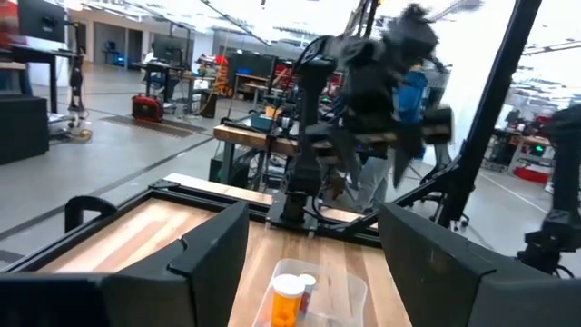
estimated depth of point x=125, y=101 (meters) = 5.67
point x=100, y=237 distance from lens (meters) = 0.56
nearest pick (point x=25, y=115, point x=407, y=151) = point x=407, y=151
